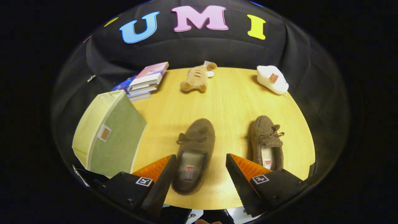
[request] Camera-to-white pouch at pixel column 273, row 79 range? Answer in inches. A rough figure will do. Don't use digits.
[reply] Thirteen inches
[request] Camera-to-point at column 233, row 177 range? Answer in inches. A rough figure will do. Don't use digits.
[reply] Four inches
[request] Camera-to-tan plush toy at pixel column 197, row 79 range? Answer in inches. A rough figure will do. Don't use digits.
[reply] Sixteen inches
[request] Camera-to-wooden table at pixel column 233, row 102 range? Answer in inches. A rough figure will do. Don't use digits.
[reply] Fifteen inches
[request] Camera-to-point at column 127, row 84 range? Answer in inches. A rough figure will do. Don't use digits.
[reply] Eighteen inches
